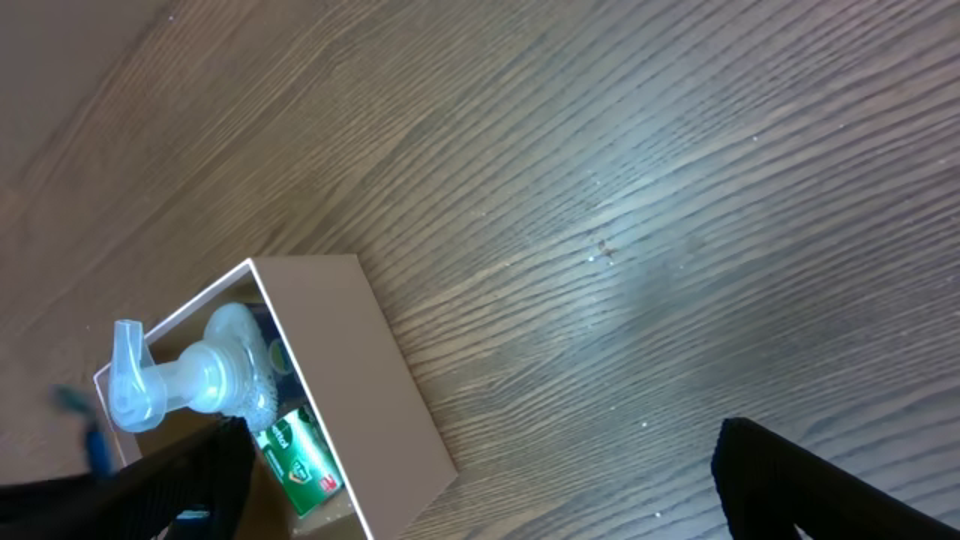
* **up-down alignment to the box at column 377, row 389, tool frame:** Down by 5 inches
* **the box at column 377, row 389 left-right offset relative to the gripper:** Left by 3 inches
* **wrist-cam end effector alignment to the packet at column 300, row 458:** Left by 6 inches and down by 9 inches
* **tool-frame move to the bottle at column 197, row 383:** Left by 6 inches, down by 4 inches and forward by 6 inches
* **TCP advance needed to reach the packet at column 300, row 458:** 8 inches
